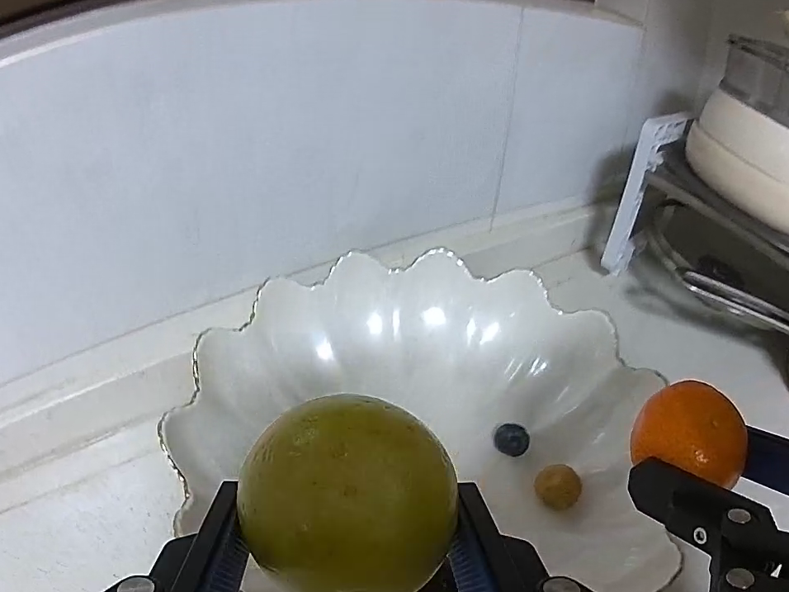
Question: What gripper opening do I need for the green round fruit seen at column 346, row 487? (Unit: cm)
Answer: Around 4.4 centimeters

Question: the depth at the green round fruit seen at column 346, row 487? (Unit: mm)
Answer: Around 87 millimeters

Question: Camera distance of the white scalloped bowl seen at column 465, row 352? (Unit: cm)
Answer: Around 35.2 centimeters

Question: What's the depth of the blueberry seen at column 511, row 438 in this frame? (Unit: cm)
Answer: Around 30.1 centimeters

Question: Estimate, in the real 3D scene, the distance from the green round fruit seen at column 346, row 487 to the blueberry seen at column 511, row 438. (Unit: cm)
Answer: Around 23.7 centimeters

